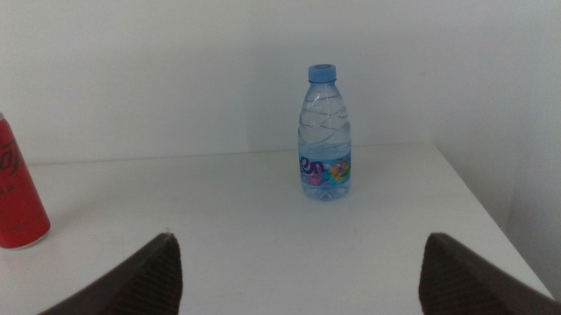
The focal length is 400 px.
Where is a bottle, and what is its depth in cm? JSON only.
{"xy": [324, 128], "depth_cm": 46.3}
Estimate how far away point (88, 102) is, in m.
0.628
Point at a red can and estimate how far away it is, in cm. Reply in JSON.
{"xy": [24, 220], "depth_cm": 45.7}
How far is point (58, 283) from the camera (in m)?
0.401
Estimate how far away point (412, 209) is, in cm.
48.2
